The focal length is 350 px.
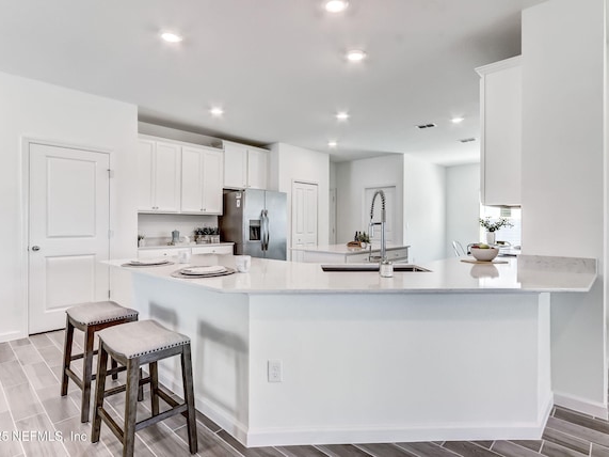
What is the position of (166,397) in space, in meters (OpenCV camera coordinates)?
(-0.77, 0.95, 1.96)

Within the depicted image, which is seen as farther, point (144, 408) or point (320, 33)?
point (320, 33)

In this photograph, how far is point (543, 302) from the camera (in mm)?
1951

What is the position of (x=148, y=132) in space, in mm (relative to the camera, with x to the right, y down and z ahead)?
(-2217, -1361, 5004)

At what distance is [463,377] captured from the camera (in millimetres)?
1813

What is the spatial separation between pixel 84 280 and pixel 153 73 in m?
2.31

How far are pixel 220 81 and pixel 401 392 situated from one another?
320 centimetres

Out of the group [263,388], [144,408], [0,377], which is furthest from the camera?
[0,377]

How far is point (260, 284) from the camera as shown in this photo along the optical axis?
5.59 ft

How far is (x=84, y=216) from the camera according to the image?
384 cm

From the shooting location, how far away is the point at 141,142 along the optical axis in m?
4.54

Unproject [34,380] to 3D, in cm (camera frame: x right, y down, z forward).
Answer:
(-195, 110, 255)

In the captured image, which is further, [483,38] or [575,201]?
[483,38]

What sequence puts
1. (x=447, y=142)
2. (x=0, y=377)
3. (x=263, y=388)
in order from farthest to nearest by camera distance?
(x=447, y=142) → (x=0, y=377) → (x=263, y=388)

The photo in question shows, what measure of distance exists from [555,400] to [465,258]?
1.20m

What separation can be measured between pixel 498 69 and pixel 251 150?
13.8 feet

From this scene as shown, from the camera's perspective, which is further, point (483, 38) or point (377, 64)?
point (377, 64)

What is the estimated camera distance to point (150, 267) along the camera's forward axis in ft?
7.89

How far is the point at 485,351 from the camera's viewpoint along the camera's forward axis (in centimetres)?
181

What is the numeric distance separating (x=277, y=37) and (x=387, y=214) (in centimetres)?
528

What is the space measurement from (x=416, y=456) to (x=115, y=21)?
3.27m

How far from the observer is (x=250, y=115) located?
465cm

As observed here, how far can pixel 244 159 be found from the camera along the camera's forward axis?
19.3ft
